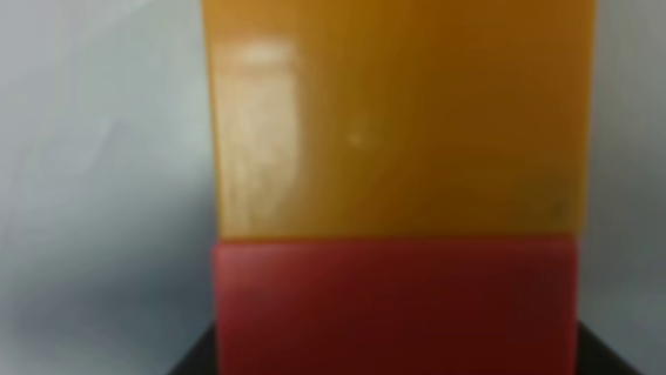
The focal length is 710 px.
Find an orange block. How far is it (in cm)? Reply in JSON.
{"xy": [397, 57], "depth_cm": 7.7}
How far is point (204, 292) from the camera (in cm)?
11.6
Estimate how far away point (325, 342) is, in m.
0.084
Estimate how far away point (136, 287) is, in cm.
11.5
